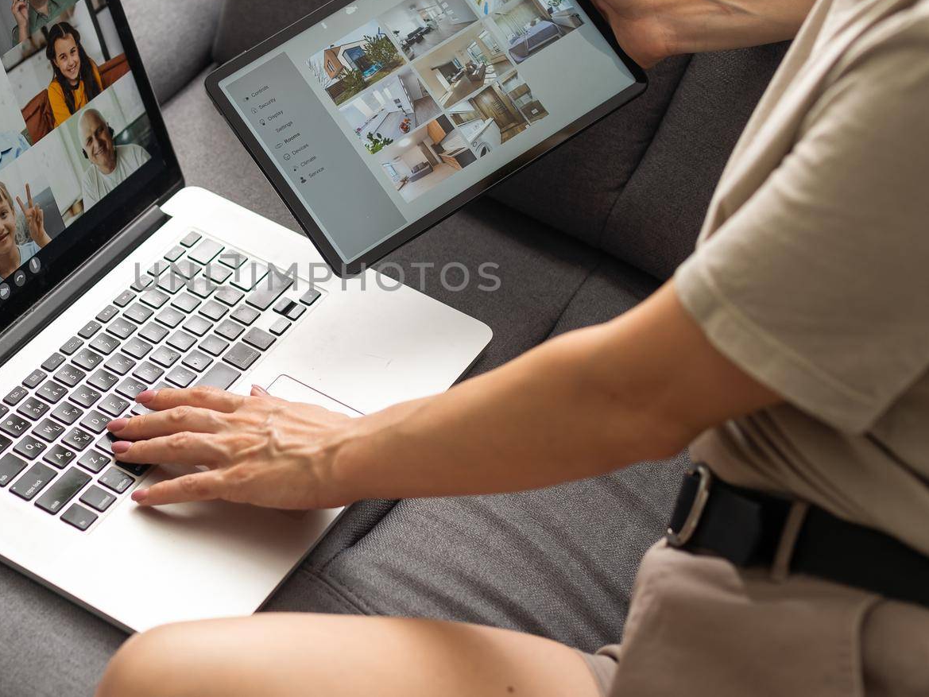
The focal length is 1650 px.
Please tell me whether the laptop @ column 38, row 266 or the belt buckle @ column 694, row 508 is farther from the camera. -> the laptop
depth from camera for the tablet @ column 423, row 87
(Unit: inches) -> 43.2 in
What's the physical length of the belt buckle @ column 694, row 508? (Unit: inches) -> 1.7 in
